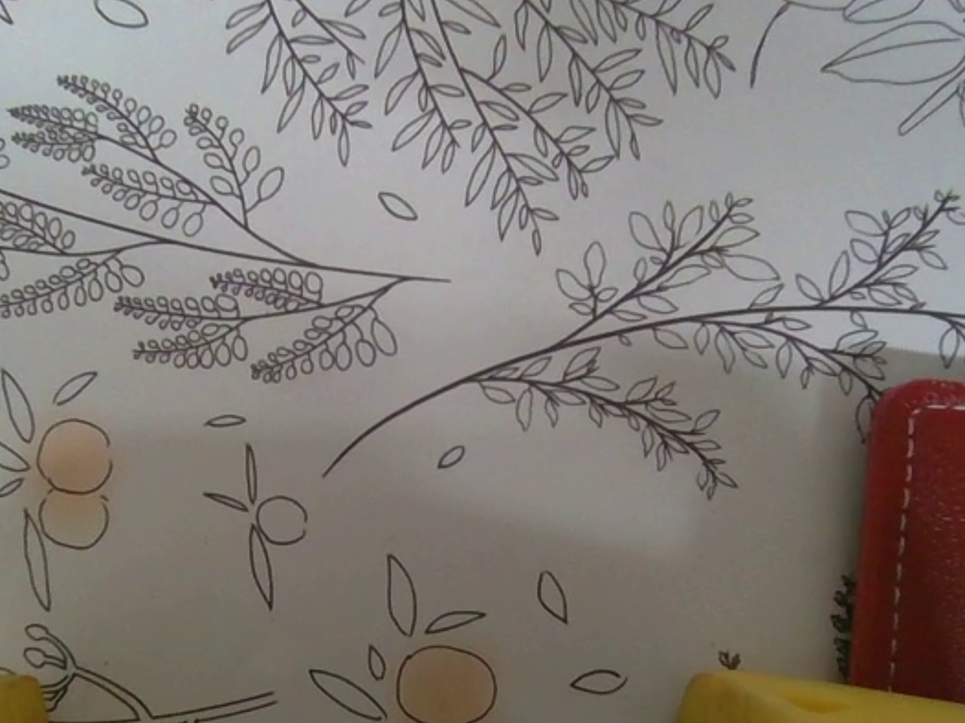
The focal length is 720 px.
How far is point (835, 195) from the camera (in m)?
0.09
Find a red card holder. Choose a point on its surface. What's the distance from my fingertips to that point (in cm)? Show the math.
Where the fingertips would meet: pixel (403, 697), depth ≈ 9.4 cm
Red card holder: pixel (910, 632), depth ≈ 8.2 cm
Ahead = object depth − fingertip depth = 8.2 − 9.4 = -1.2 cm
Right of the fingertips ≈ 5.9 cm
Down from the fingertips ≈ -1.2 cm
Distance = √(ahead² + right² + down²) = √((-1.2)² + 5.9² + (-1.2)²) = 6.1 cm
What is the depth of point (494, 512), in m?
0.09
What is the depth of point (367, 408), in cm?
9.4
